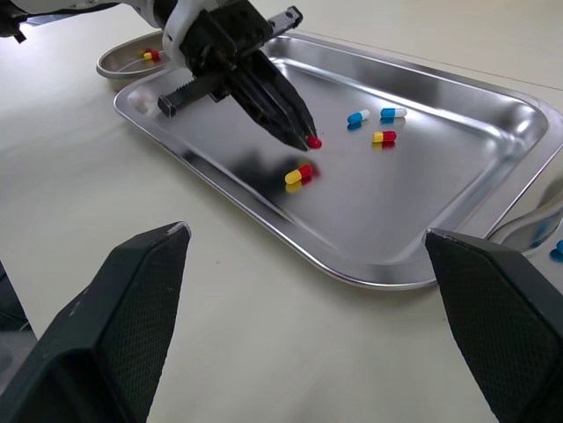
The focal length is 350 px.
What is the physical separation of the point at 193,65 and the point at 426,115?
18.0cm

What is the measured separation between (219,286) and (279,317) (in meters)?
0.037

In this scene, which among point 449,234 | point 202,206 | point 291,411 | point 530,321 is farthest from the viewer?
point 202,206

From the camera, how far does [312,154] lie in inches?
9.85

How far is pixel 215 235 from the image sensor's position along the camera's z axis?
0.667ft

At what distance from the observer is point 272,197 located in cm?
22.1

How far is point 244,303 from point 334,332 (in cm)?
4.5

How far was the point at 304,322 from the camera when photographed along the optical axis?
0.158m

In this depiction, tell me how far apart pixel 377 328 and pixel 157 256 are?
0.111 m

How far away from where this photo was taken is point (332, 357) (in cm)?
14.6

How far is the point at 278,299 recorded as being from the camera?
169 mm

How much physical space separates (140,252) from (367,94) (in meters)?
0.280

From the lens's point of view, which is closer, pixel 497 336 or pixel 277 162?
pixel 497 336

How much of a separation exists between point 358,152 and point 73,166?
0.224 m

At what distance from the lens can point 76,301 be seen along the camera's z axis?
62mm

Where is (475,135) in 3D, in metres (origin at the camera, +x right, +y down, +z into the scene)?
(0.138, -0.056, 0.246)

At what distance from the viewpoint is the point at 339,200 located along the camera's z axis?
0.698 feet

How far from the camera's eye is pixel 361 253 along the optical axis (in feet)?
0.595

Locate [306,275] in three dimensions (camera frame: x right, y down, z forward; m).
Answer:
(0.012, 0.032, 0.177)

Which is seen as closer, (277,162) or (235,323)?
(235,323)

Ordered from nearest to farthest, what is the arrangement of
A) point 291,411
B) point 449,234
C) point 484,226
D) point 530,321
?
point 530,321
point 449,234
point 291,411
point 484,226

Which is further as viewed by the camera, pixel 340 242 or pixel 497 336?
pixel 340 242

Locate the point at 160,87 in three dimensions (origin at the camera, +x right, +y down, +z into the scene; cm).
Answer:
(-11.4, -11.7, 31.9)
